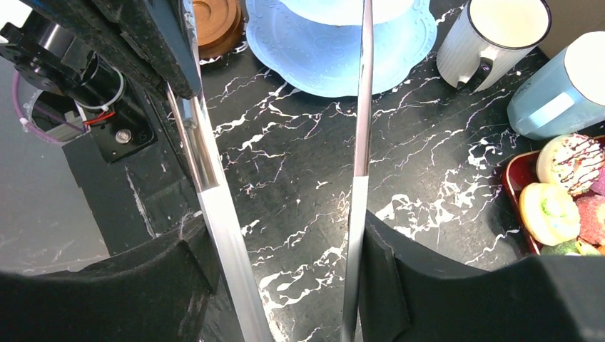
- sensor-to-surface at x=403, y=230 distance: 14 in.
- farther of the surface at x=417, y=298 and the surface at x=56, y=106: The surface at x=56, y=106.
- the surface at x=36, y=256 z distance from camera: 14 in.
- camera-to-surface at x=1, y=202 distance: 15 in.
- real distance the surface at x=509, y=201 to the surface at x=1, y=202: 25 in.
